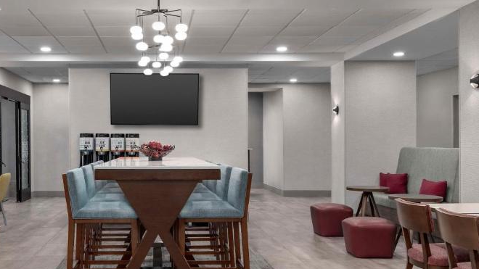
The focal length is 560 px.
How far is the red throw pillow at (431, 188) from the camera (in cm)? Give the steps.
Endpoints: (420, 184), (447, 191)
Real size ≈ 37.3 cm
Size in pixels = √((447 - 420)² + (191 - 184)²) = 28 px
Distance = focal length · real size / size in pixels = 560 · 37.3 / 28 = 746.0 cm
